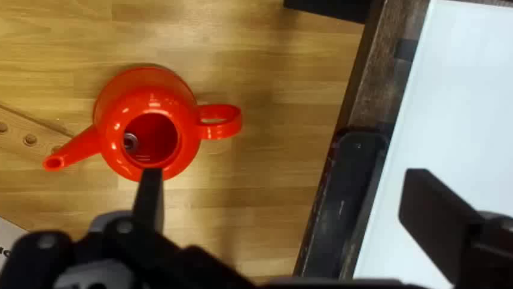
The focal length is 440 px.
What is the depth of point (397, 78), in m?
0.287
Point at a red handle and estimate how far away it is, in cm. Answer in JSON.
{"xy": [219, 129], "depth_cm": 39.8}
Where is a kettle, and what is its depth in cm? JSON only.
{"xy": [147, 130], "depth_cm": 46.5}
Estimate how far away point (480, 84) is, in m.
0.291
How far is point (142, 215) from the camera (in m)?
0.124
